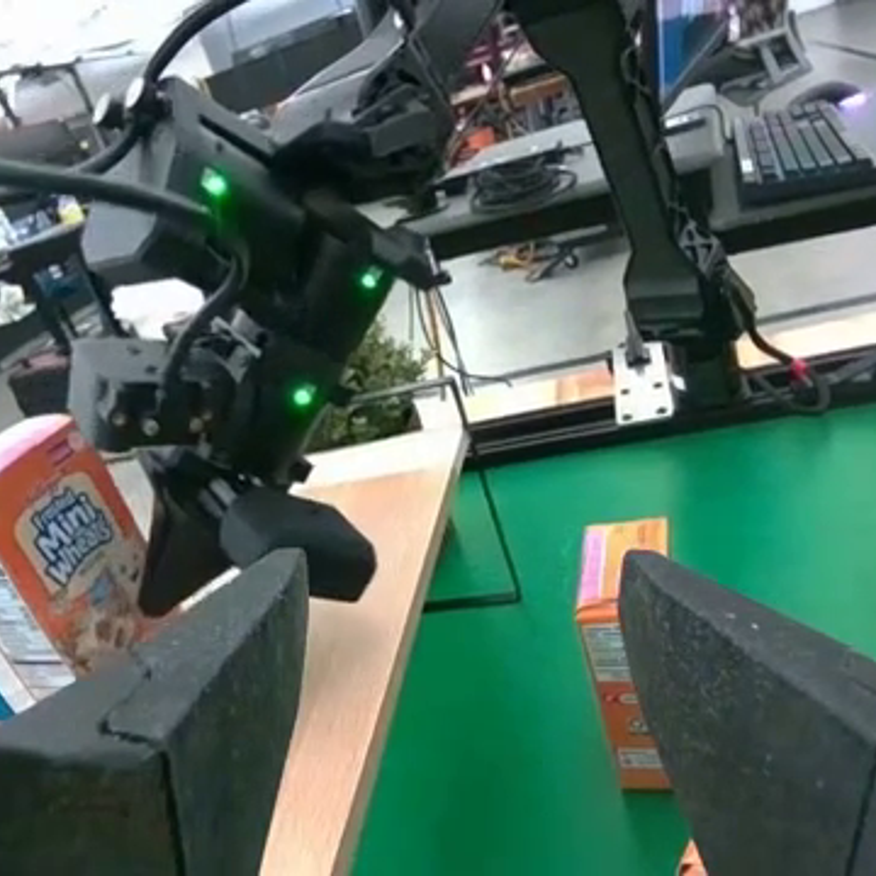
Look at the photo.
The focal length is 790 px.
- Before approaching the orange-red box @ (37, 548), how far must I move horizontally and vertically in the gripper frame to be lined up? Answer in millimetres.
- Move 172 millimetres to the left and 109 millimetres down.
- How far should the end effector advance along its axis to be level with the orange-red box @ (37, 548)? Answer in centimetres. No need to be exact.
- Something like 22 centimetres.
